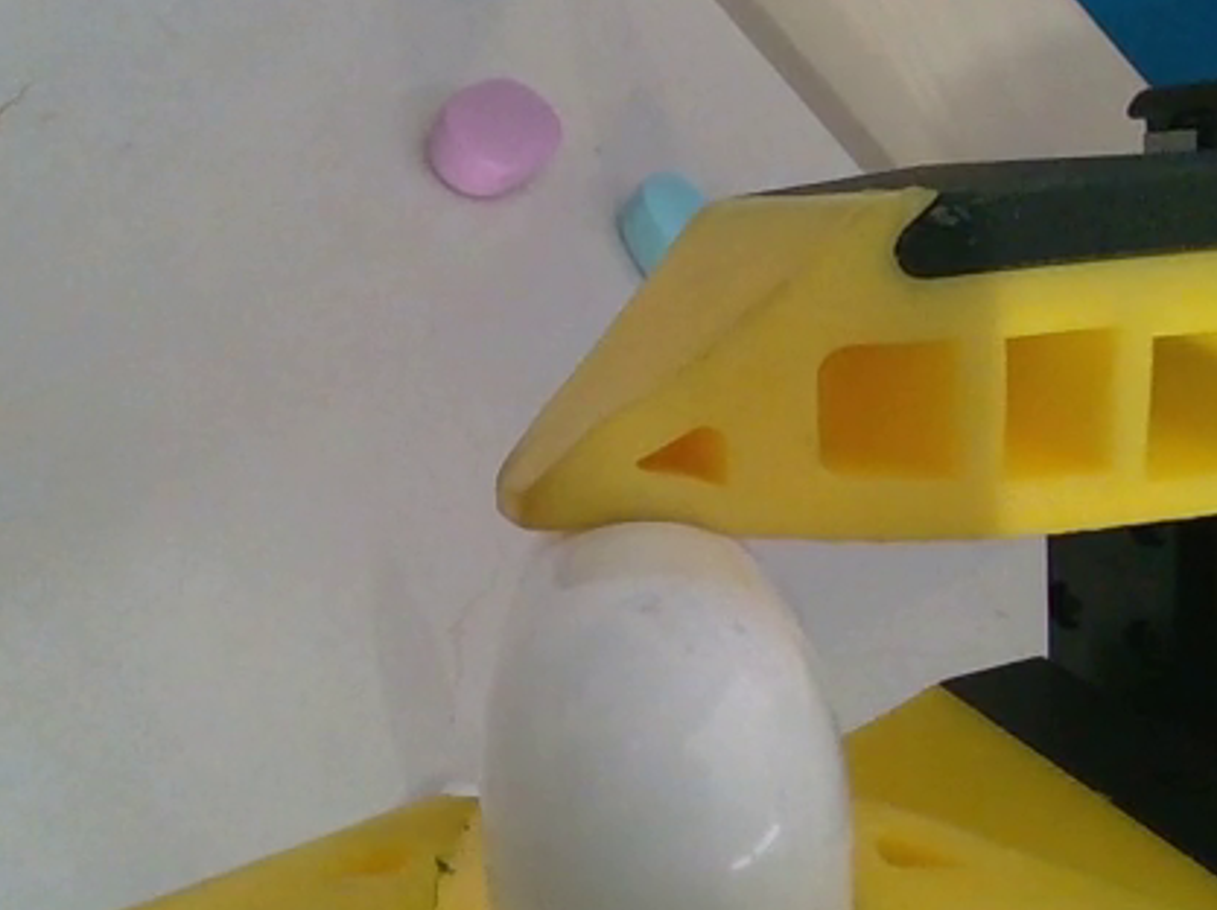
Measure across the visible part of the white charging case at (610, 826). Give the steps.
Real span ≈ 2.0 cm
Endpoints: (483, 826), (847, 826)
Apparent span = 847 - 483 = 364 px
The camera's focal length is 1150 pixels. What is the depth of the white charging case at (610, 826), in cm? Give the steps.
Depth = focal length · real span / apparent span = 1150 · 2.0 / 364 = 6.3 cm
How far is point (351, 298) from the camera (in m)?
0.400
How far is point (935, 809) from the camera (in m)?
0.113
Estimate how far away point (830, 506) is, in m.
0.086
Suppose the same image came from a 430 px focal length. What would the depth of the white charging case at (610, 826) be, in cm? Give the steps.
Depth = focal length · real span / apparent span = 430 · 2.0 / 364 = 2.4 cm
